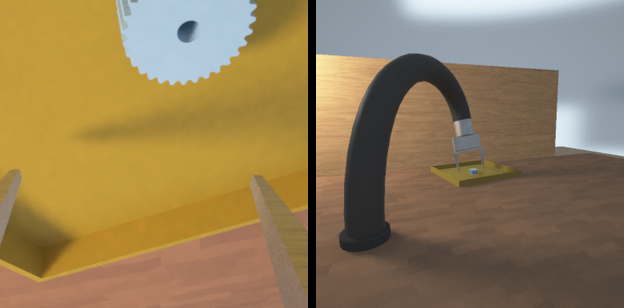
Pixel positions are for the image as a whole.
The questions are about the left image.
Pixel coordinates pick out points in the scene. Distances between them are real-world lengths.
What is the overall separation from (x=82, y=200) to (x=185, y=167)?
57 mm

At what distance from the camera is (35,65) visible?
0.106 metres

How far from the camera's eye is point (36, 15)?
0.307ft

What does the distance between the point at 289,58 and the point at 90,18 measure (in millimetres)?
72

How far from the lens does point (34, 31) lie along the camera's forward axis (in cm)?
9.7

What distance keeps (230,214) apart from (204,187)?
20 mm

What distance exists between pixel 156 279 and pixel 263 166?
0.173 m

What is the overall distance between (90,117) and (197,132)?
0.047m

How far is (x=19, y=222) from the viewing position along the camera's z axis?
0.181 metres

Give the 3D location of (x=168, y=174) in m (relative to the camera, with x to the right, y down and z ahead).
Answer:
(0.007, 0.010, 0.167)

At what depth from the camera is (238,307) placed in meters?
0.437

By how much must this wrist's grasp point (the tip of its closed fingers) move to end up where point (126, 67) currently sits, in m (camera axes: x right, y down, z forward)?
(-0.003, -0.038, -0.010)

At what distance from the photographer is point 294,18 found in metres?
0.109

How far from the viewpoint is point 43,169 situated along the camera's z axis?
0.487 feet

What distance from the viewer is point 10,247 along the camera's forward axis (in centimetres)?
17.9

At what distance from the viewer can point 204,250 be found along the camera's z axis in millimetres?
264

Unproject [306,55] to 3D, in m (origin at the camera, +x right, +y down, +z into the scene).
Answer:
(0.055, -0.035, 0.122)

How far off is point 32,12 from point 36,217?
11.8 centimetres

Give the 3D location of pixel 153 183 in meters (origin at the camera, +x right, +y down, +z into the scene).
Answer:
(0.000, 0.015, 0.172)
